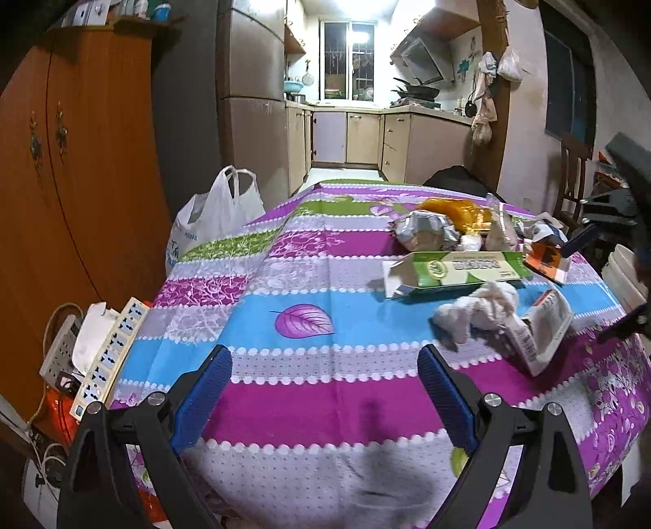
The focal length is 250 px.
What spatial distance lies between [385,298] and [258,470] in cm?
17.1

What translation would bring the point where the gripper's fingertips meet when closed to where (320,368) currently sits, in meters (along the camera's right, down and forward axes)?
(-0.003, 0.028, 0.032)

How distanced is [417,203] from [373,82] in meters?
3.471

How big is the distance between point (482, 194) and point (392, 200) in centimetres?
116.1

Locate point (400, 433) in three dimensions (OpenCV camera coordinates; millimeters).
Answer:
(45, 94, 123)

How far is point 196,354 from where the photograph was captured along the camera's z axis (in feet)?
0.759

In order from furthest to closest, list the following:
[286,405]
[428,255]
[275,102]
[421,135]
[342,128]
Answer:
[342,128] > [421,135] > [275,102] > [428,255] > [286,405]

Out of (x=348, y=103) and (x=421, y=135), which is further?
(x=348, y=103)

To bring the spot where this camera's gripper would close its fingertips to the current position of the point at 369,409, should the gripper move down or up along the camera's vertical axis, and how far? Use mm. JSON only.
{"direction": "down", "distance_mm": 47}

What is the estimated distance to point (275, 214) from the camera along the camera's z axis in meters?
0.482

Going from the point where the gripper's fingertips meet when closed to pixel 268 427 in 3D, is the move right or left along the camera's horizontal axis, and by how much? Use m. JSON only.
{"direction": "left", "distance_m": 0.033}

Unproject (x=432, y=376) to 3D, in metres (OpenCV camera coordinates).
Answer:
(0.045, 0.041, 0.091)

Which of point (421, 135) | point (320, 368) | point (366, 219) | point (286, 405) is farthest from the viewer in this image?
point (421, 135)

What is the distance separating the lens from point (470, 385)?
0.245 ft

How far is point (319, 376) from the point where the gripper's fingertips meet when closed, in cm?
4.2

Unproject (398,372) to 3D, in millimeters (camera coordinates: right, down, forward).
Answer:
(51, 66, 158)

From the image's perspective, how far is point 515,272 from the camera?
0.717 feet

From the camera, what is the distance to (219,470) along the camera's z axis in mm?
101

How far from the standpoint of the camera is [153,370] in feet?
0.677

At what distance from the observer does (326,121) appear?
2.628 metres

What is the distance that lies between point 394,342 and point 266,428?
0.363 ft

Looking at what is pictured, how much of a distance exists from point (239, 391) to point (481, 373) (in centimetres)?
17.4

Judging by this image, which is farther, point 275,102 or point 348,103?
point 348,103

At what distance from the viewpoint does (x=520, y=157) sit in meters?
1.094

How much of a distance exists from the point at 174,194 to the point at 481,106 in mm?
1751

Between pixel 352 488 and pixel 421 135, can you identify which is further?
pixel 421 135

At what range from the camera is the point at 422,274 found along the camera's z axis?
207 millimetres
